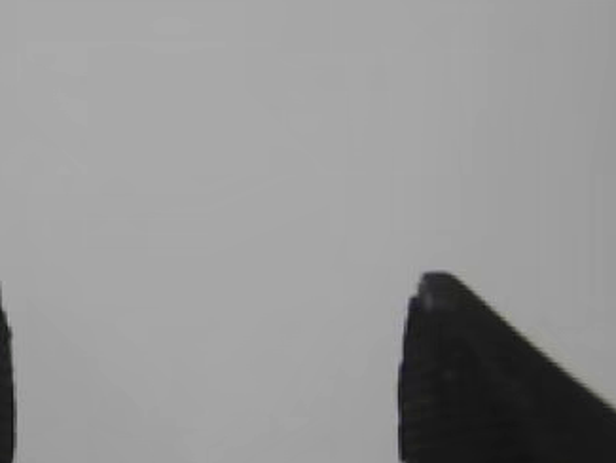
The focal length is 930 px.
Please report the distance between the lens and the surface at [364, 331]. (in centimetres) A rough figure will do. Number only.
37
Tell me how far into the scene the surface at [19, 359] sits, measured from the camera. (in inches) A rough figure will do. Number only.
14
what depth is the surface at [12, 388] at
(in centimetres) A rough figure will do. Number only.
12
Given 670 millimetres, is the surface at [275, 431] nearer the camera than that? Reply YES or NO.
YES
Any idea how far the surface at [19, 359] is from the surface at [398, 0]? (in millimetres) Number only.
245
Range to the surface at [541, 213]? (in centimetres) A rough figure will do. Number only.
40
